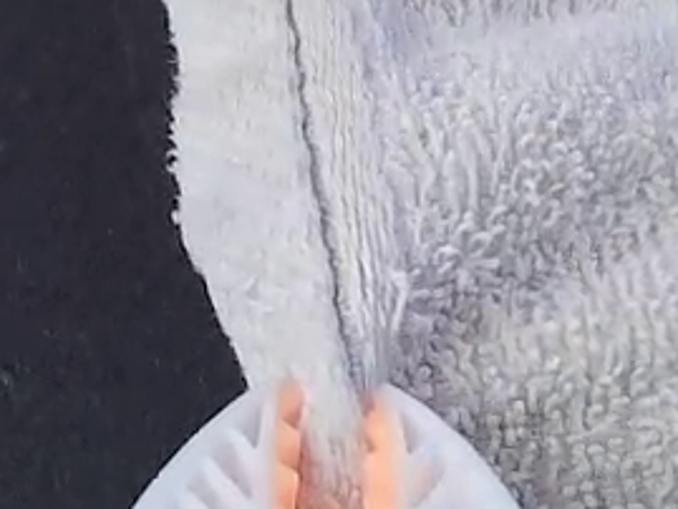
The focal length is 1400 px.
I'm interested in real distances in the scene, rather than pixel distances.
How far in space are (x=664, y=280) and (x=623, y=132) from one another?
17 millimetres

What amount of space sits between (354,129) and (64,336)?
0.209ft

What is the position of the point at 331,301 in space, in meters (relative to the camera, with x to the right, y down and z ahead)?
(-0.001, 0.005, 0.137)

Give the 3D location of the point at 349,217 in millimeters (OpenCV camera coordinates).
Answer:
(1, -4, 141)

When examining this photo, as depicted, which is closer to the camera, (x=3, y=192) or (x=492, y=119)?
(x=492, y=119)

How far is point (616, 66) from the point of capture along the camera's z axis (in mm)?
155

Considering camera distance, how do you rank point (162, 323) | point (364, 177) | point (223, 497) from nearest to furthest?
point (223, 497) < point (364, 177) < point (162, 323)

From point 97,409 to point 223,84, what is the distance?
0.185ft

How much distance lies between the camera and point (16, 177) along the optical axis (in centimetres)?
19.4

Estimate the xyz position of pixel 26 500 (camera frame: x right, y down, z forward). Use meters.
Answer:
(-0.042, 0.033, 0.181)

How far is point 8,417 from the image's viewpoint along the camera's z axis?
0.185 meters

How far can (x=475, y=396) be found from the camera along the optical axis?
141 mm

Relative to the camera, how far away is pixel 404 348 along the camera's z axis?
0.139m

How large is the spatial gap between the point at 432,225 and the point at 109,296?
0.064m

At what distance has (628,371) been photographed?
14.4cm

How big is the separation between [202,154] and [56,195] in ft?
0.163

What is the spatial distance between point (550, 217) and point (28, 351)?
3.10 inches

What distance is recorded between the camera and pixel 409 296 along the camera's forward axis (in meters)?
0.140

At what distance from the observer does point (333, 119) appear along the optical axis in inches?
5.69

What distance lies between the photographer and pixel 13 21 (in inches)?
7.91

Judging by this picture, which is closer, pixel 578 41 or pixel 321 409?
pixel 321 409

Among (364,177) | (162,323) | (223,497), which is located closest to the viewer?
(223,497)
